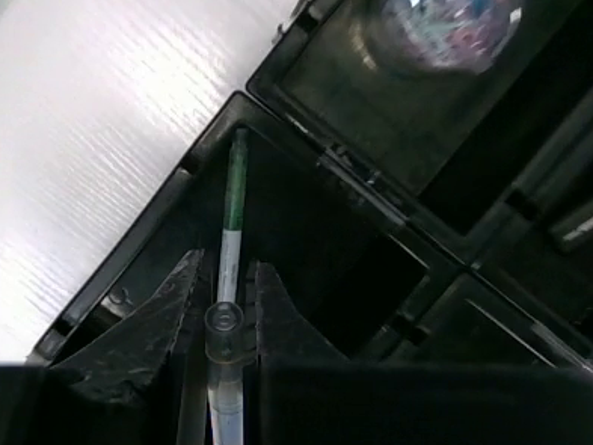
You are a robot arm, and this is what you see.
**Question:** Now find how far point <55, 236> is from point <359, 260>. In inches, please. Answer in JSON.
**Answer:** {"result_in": 6.5}

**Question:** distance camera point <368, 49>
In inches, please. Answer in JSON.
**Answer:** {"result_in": 12.1}

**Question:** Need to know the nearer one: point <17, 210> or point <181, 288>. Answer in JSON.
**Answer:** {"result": "point <181, 288>"}

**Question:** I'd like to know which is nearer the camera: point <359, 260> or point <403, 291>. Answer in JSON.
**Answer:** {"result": "point <403, 291>"}

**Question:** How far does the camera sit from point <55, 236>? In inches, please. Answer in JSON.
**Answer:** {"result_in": 12.4}

